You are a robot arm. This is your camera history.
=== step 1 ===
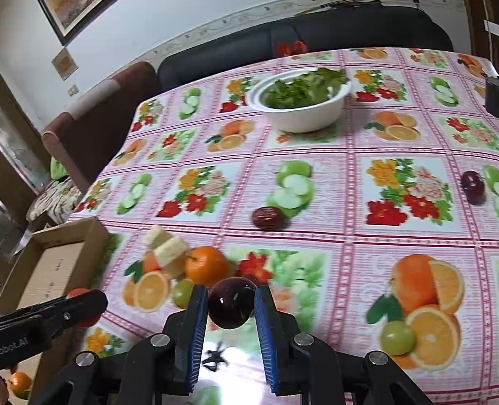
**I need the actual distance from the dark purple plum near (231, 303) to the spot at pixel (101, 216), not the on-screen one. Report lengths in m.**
0.344 m

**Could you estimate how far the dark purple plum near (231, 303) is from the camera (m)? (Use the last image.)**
0.114 m

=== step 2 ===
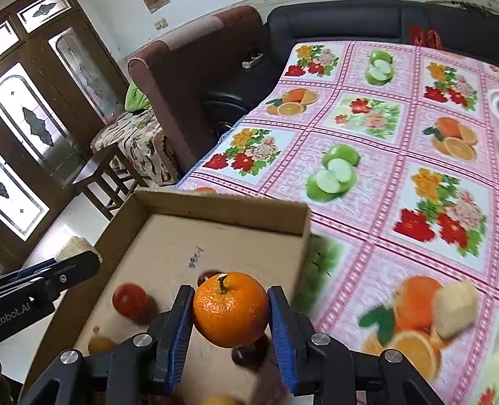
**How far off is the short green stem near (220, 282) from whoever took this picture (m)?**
0.104 m

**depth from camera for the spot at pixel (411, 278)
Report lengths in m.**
0.160 m

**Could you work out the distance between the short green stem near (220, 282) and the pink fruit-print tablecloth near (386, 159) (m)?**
0.231 m

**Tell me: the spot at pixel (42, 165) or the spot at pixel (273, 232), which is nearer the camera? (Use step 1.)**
The spot at pixel (273, 232)

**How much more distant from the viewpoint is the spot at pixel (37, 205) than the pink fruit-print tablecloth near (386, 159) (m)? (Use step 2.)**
1.868 m

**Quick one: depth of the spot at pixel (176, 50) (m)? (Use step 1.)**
1.563 m

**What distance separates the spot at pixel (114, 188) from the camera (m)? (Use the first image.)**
0.410 m

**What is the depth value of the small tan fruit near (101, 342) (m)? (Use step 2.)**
0.162 m

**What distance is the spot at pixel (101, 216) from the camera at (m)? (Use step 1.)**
0.362 m

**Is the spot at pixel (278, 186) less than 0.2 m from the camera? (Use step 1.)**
No

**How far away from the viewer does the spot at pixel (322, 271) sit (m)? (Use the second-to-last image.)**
0.186 m

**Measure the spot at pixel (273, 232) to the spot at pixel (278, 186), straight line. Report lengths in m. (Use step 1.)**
0.062 m

